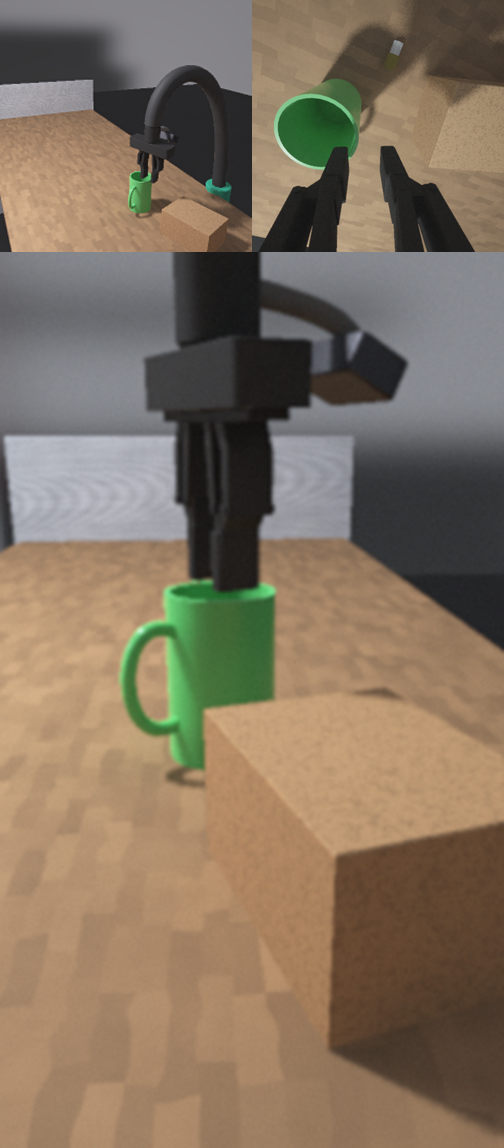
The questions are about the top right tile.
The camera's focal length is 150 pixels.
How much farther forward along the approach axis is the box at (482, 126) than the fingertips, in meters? 0.044 meters.
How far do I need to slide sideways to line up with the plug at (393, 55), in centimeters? 3.9 centimeters right.
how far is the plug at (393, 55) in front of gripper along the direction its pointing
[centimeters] 11.2 centimeters.
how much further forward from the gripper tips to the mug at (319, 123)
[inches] 4.0 inches.
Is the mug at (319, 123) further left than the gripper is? Yes.
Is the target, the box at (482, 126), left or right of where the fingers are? Right.
